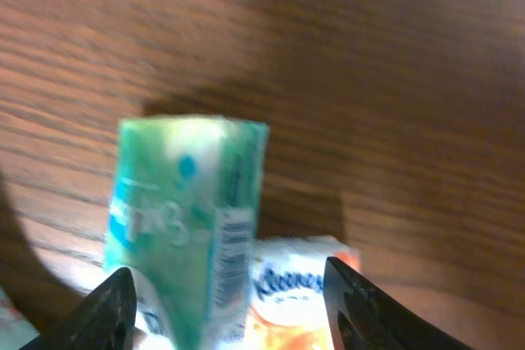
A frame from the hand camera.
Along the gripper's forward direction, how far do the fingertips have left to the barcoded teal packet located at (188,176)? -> Approx. 1.3 cm.
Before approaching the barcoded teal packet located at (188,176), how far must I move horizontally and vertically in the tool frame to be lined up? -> 1.0 cm to the left, 3.2 cm up.
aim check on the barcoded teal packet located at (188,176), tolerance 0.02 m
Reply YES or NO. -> NO.
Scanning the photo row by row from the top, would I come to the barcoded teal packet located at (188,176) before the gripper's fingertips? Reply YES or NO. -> YES.
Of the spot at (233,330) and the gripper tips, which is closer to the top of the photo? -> The gripper tips.
